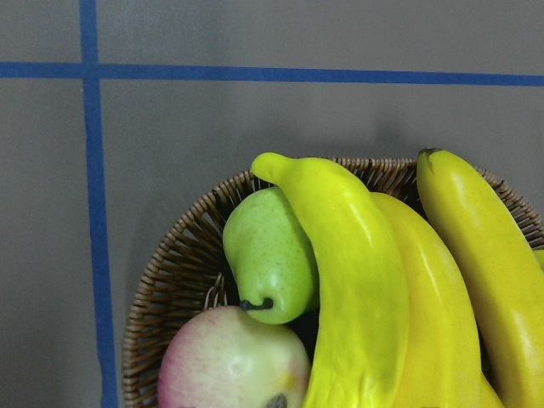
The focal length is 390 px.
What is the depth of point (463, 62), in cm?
33.2
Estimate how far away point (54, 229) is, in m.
0.242
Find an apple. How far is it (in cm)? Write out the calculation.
Pixel: (227, 360)
Edges: (163, 357), (308, 357)
Apparent span = 308 - 163 = 145 px
Actual span ≈ 7.6 cm
Depth = focal length · actual span / apparent span = 390 · 7.6 / 145 = 20.4 cm
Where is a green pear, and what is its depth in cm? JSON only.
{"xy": [269, 252], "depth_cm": 18.8}
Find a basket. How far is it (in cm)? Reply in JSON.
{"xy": [185, 280], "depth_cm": 24.3}
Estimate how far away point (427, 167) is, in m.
0.228
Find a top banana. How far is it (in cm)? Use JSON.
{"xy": [363, 286], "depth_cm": 16.5}
